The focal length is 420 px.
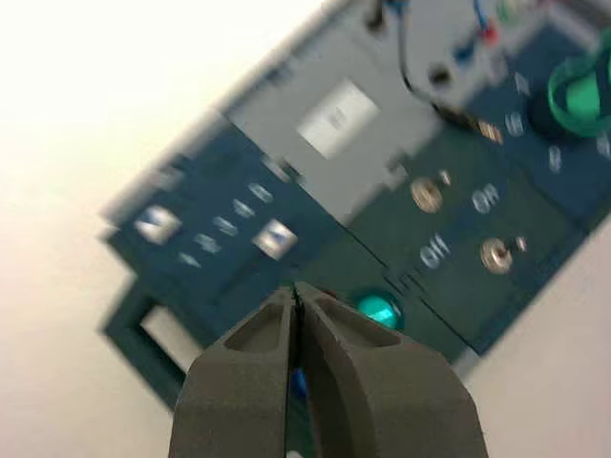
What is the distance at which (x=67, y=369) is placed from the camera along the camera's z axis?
296 mm

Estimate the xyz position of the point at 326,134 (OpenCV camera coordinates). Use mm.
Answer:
(13, -61, 266)

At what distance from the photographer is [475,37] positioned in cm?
28.4

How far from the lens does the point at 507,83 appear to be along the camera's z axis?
0.279m

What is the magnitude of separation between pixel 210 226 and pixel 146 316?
0.067 m

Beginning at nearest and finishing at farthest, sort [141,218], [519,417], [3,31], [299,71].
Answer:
1. [141,218]
2. [299,71]
3. [519,417]
4. [3,31]

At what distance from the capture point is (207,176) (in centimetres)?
25.6

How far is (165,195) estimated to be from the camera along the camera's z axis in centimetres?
25.2

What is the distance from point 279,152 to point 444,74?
12.0cm

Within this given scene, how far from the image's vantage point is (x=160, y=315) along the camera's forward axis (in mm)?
291

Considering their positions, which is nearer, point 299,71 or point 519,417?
point 299,71

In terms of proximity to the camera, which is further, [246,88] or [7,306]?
[7,306]

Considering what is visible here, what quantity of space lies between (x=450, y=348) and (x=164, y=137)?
25.8 cm

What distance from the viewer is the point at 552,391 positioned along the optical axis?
31.7cm

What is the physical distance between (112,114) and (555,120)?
12.67 inches

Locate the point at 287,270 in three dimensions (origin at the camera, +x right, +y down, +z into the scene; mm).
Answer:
(-11, 25, 248)

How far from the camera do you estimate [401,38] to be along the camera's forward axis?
28.1cm

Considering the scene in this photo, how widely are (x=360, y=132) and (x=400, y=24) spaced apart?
8.1 cm

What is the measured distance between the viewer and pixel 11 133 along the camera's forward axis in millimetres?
332

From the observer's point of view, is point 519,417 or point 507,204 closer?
point 507,204

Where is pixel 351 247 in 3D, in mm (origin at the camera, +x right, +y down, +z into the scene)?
(27, 11, 253)

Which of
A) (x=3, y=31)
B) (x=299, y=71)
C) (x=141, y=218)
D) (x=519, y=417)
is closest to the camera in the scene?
(x=141, y=218)

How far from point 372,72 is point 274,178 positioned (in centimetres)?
9.7
